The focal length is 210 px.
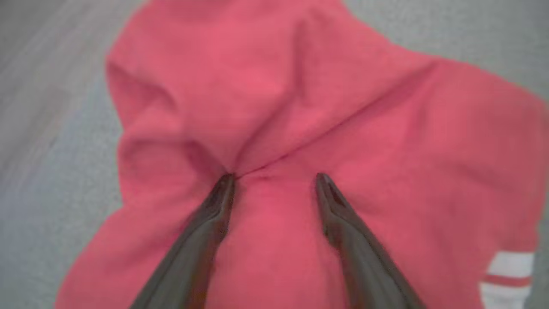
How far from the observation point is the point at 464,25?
0.481ft

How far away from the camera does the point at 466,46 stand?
14.0cm

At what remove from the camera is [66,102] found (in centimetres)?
55.3

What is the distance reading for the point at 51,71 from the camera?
1.923 ft

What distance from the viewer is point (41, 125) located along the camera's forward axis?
529mm

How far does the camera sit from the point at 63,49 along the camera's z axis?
614 mm

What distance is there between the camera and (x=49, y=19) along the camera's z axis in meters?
0.66

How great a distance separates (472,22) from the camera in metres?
0.15
